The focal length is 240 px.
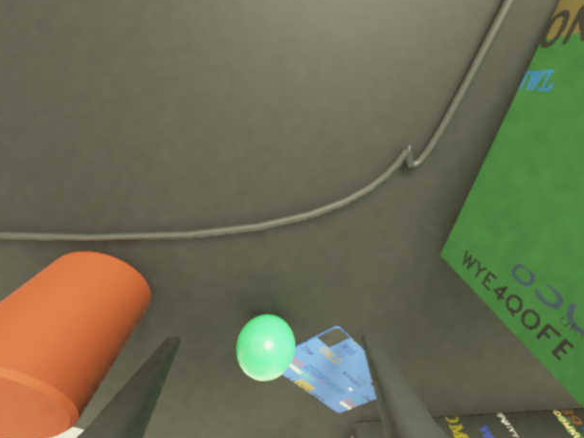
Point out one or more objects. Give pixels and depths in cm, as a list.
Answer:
- cylinder [58, 343]: 7.7 cm
- ball [265, 347]: 10.9 cm
- card [332, 370]: 15.8 cm

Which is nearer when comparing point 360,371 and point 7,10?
point 7,10

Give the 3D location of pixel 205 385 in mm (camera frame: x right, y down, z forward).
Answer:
(-59, 113, 164)

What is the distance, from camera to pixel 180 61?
0.249ft

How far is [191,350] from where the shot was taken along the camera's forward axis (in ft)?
0.476

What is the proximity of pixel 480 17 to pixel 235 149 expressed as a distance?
0.087 meters

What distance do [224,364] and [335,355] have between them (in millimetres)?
70

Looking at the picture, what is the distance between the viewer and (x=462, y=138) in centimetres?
9.0

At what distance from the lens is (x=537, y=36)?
0.075 meters

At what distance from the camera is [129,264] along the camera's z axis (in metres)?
0.113

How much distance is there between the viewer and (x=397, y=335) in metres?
0.144

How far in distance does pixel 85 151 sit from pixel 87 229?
35mm

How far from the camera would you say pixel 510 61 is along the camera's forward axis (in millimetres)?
78

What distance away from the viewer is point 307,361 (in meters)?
0.153

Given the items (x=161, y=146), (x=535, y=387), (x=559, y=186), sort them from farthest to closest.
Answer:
(x=535, y=387)
(x=161, y=146)
(x=559, y=186)

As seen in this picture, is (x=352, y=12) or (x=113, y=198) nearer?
(x=352, y=12)

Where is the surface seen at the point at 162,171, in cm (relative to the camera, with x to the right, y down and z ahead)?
(-5.0, -1.8, 9.3)

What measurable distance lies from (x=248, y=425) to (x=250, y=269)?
6.27 inches
